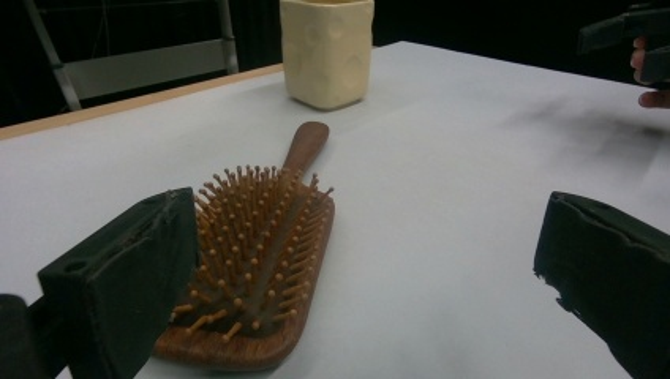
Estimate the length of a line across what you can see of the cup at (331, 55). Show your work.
True size ~ 9.8 cm
Opposite edges: (283, 55), (370, 55)
Size in pixels = 370 - 283 = 87 px
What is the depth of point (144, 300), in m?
0.063
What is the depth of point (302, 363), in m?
0.154
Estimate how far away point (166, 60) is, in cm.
161.6
